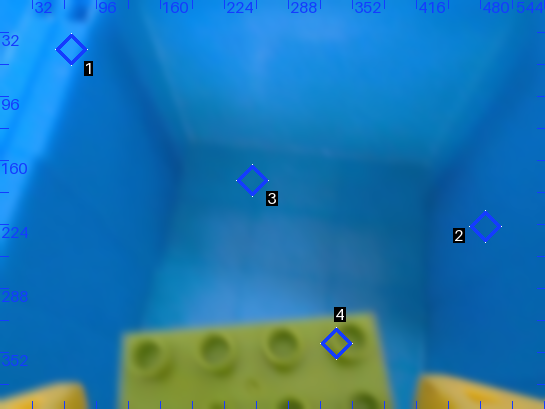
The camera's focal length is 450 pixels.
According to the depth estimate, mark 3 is 0.231 m from the camera.
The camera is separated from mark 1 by 0.130 m.
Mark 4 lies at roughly 0.097 m from the camera.
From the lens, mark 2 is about 0.150 m away.
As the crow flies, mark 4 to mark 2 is 0.081 m.
